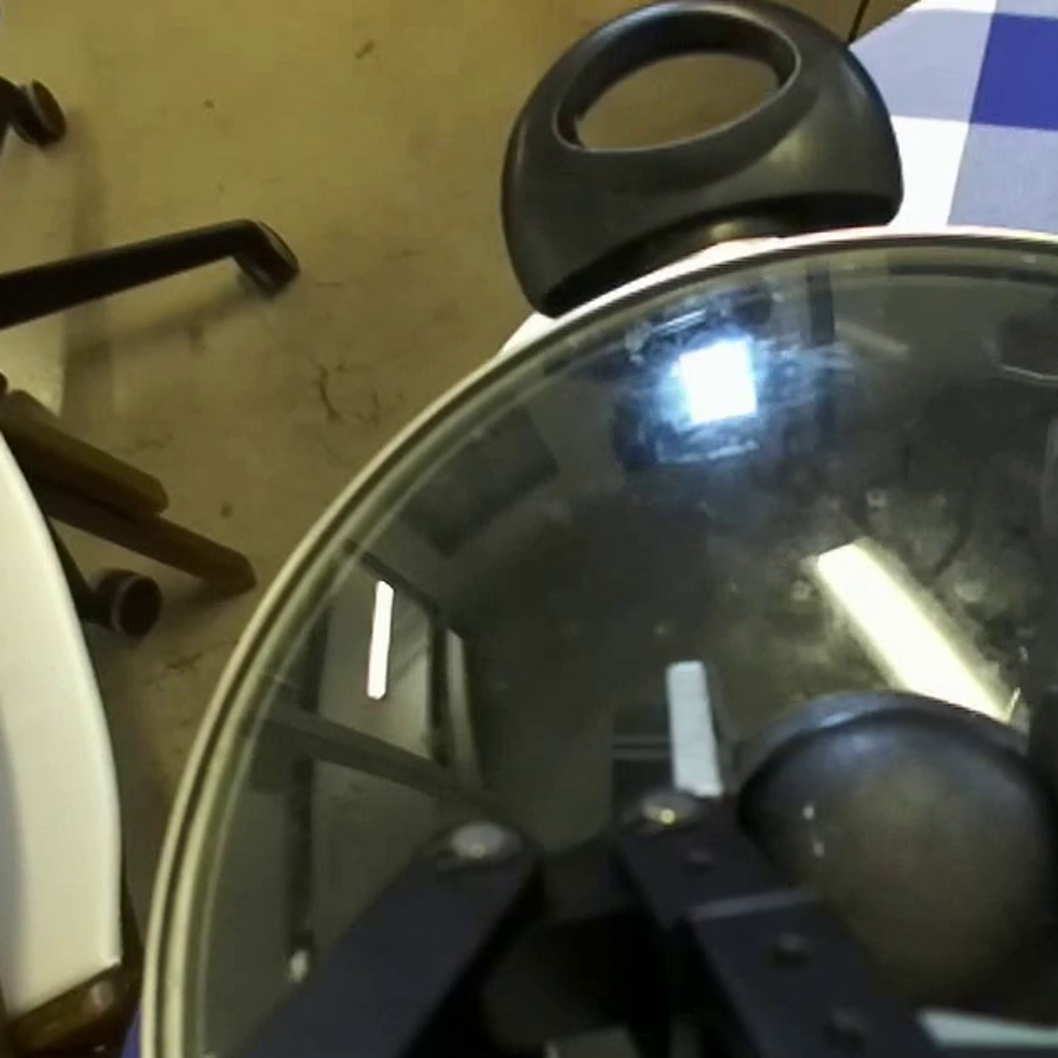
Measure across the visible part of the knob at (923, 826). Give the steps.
Real size ≈ 4.2 cm
Edge pixels: (805, 706), (1053, 957)
Size in the image = sqrt((1053 - 805)^2 + (957 - 706)^2) = 353 px
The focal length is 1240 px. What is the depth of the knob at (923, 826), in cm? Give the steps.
Depth = focal length * real size / size in the image = 1240 * 4.2 / 353 = 14.8 cm
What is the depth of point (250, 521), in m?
1.197
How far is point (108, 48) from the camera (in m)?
1.449
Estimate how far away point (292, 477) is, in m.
1.201
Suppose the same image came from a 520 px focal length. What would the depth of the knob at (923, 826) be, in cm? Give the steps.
Depth = focal length * real size / size in the image = 520 * 4.2 / 353 = 6.2 cm
